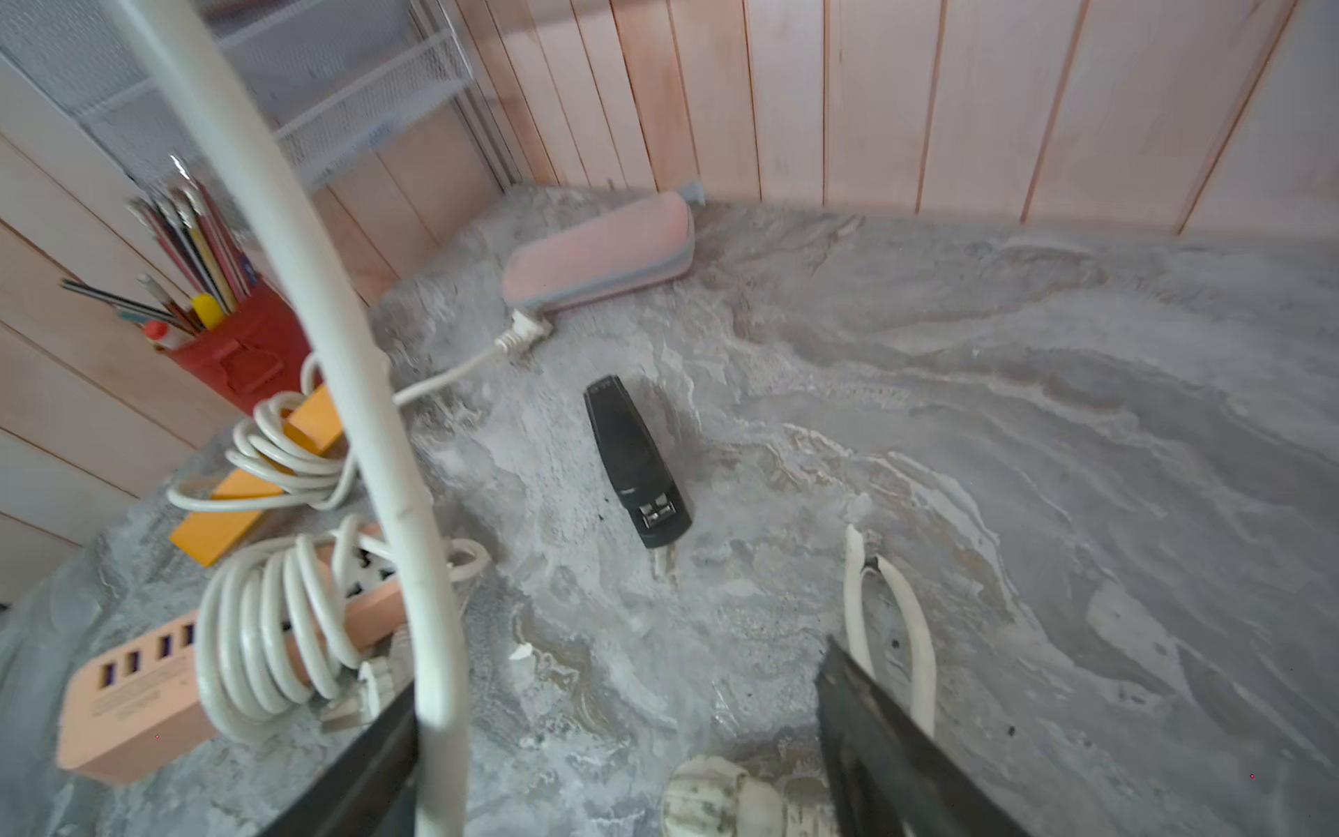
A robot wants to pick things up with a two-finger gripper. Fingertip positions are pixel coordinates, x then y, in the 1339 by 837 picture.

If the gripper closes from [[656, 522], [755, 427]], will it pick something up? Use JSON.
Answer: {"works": false, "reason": "finger_hits_object"}

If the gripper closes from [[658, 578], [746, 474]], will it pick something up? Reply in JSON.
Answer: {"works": false, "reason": "misses"}

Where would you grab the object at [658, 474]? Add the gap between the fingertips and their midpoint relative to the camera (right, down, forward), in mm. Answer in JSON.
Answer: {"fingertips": [[597, 475], [669, 433]], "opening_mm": 49, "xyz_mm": [-6, 23, 281]}

